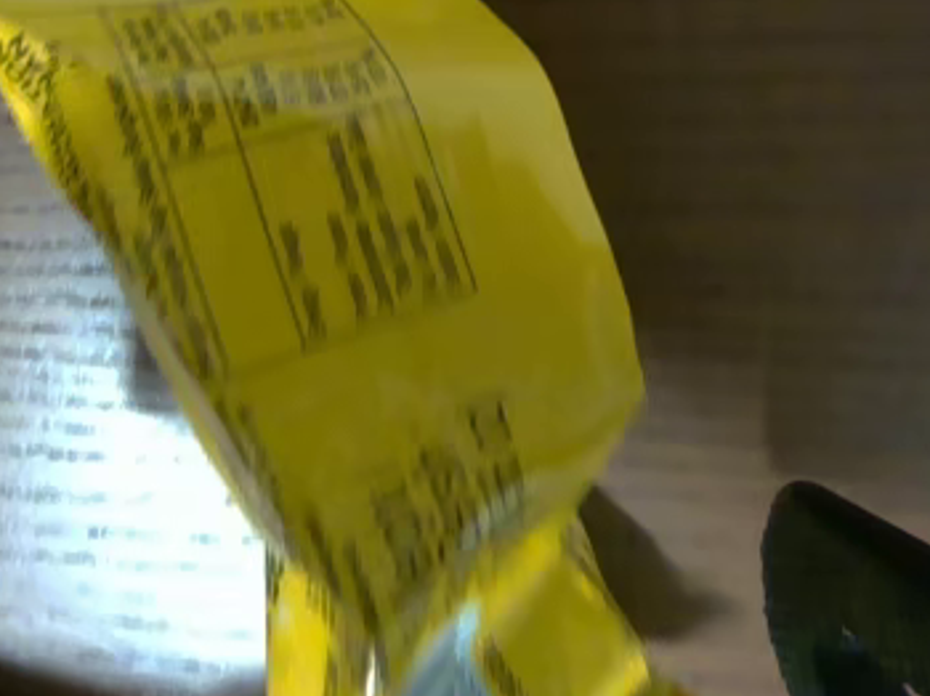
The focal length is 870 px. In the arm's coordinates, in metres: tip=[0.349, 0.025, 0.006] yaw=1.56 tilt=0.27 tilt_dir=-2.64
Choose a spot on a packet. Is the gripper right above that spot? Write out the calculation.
Packet: pixel (282, 107)
Where the gripper would land: (359, 554)
Offset right in the picture: about -0.005 m
Offset up in the picture: about 0.050 m
Picture right, in the arm's axes = (cos(yaw), sin(yaw)) = (cos(1.56), sin(1.56)) = (0.011, 1.000)
Picture up, in the arm's axes = (-sin(yaw), cos(yaw)) = (-1.000, 0.011)
Move = offset right * picture right + offset up * picture up = -0.005 * (0.011, 1.000) + 0.050 * (-1.000, 0.011) = (-0.050, -0.004) m
Target = tip + move = (0.349, 0.025) + (-0.050, -0.004) = (0.299, 0.021) m
Distance to move = sqrt((-0.050)^2 + (-0.004)^2) = 0.050 m
Lined up (within 0.02 m)? 0.050 >= 0.02, so no
